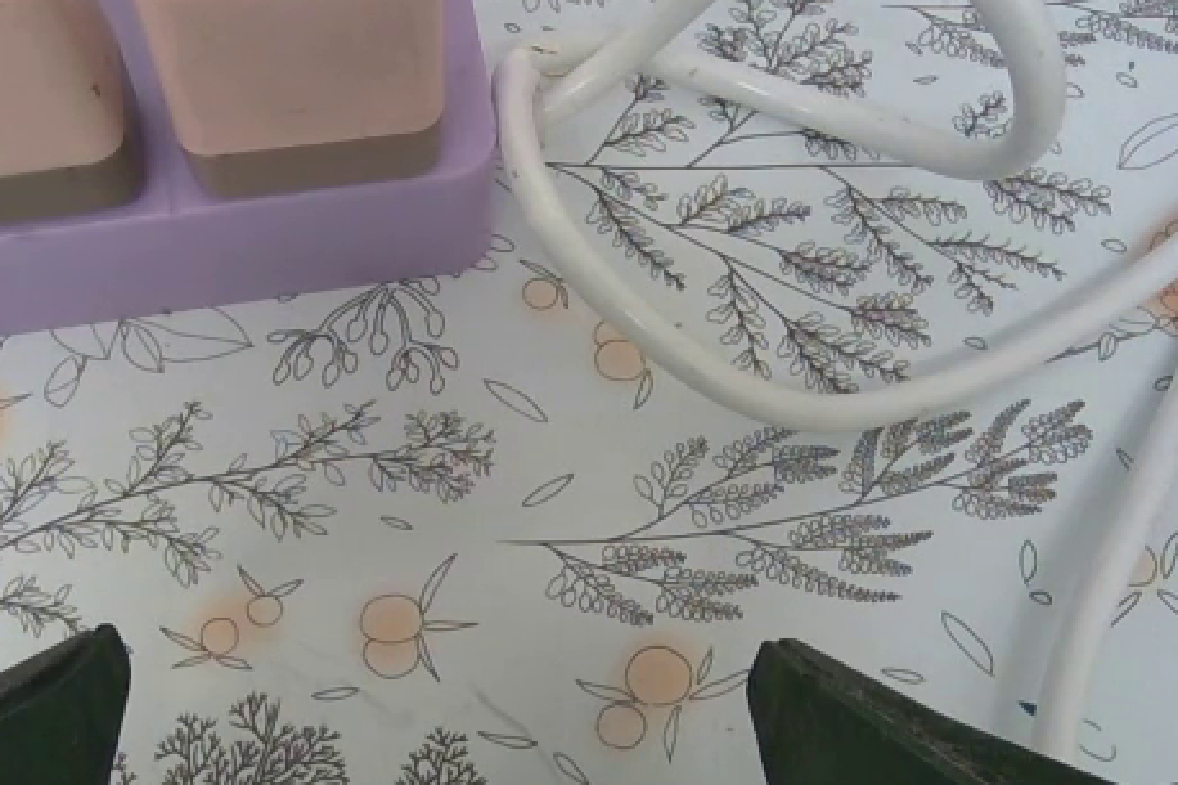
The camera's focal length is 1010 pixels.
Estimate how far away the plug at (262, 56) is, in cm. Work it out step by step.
Real size: about 4.0 cm
Edges: (153, 56), (443, 56)
Size in pixels = 443 - 153 = 290 px
Distance = focal length * real size / size in pixels = 1010 * 4.0 / 290 = 13.9 cm
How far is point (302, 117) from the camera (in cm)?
14.8
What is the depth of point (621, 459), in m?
0.19
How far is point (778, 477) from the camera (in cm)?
18.7
